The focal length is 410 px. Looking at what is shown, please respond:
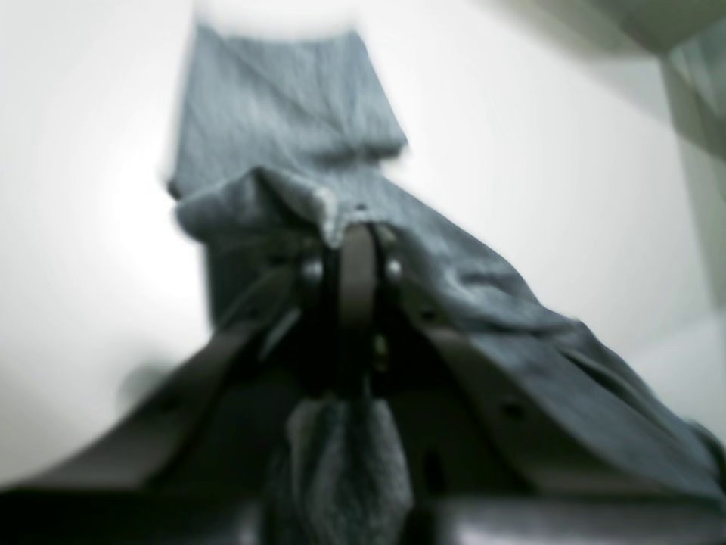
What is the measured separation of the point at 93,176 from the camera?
19.4 centimetres

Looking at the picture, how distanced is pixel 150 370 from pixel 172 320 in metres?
0.03

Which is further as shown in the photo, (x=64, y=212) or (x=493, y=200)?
(x=493, y=200)

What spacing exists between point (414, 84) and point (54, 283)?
26.9 cm

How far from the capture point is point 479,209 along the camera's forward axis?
1.035ft

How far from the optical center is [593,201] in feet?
1.25

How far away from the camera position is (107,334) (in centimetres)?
18.4

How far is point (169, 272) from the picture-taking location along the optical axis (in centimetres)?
19.9

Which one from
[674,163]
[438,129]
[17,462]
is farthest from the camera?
[674,163]

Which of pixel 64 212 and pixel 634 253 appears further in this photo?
pixel 634 253

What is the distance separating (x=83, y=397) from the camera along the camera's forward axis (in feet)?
0.57

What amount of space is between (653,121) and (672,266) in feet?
0.54

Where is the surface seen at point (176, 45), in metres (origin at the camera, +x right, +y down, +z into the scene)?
(-0.107, -0.129, 0.229)

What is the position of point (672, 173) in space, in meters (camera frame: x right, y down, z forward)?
(0.326, -0.104, 0.450)

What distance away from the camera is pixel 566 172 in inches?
14.71

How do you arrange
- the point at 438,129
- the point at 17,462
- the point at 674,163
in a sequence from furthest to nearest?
the point at 674,163 → the point at 438,129 → the point at 17,462

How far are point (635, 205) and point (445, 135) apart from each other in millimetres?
221

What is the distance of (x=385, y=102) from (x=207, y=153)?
0.14 m

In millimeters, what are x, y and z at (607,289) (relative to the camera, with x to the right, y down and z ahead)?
(208, 15, 362)

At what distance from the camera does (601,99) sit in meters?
0.43

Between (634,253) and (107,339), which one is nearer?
(107,339)

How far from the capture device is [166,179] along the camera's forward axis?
0.684ft

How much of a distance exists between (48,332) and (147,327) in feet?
0.13
